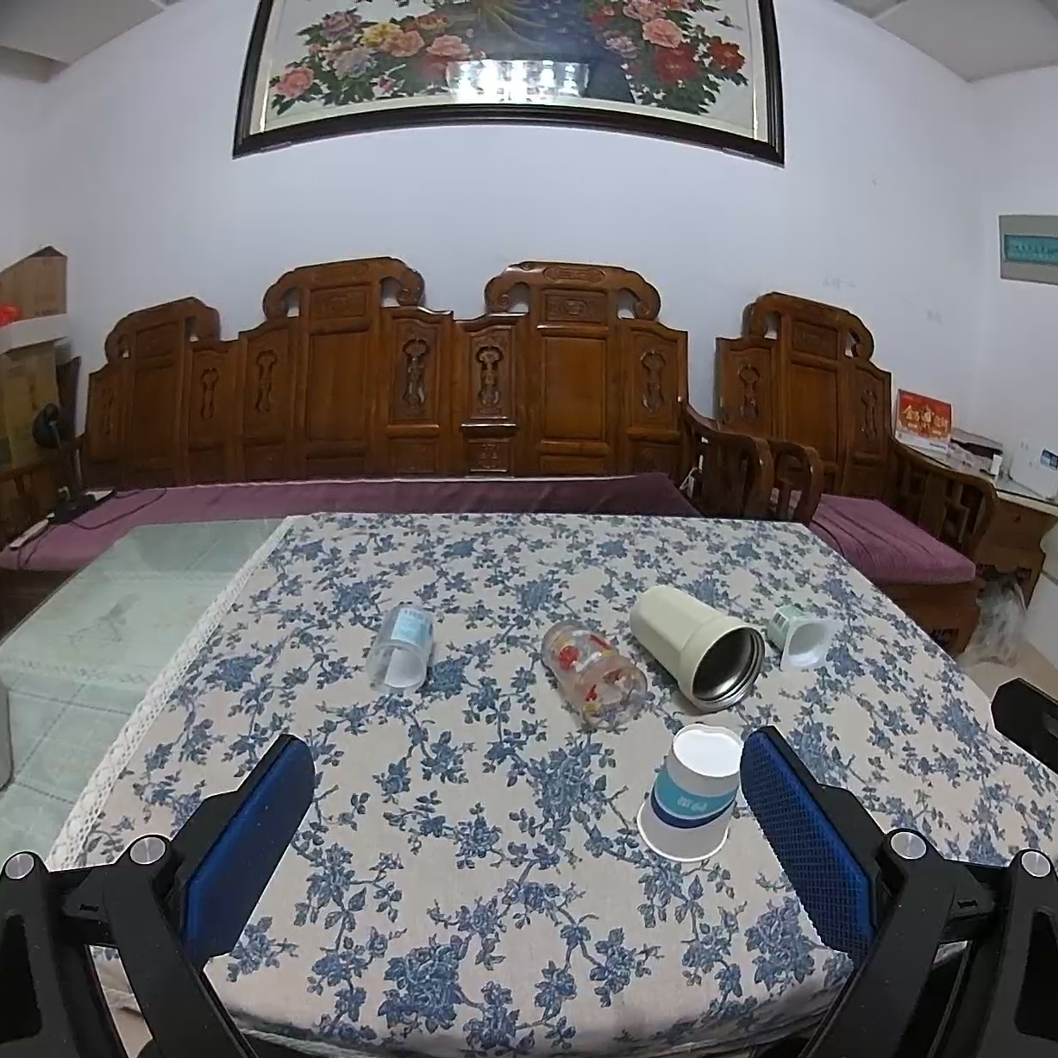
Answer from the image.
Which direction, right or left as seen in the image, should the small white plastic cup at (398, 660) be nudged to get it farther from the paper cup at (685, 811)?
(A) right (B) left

(B)

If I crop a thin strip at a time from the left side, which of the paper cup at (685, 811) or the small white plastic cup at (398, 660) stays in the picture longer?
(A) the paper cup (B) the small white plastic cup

(A)

